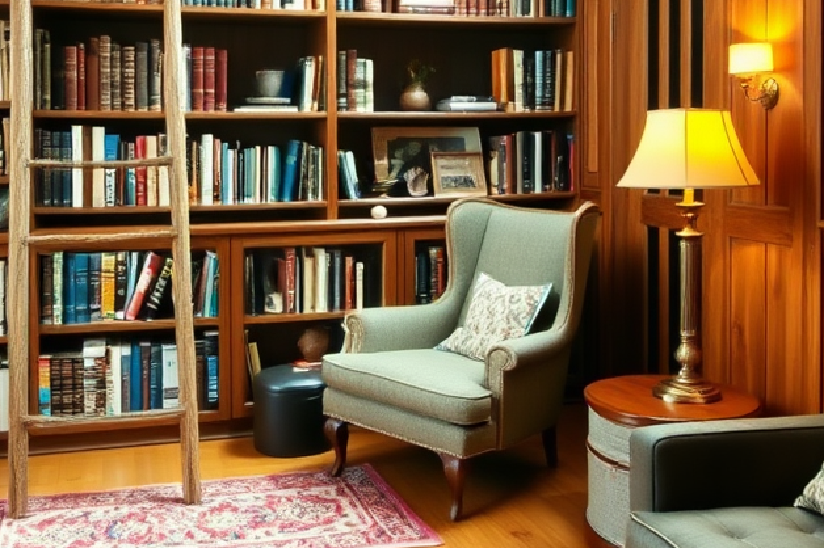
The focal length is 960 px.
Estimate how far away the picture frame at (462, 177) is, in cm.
408.6
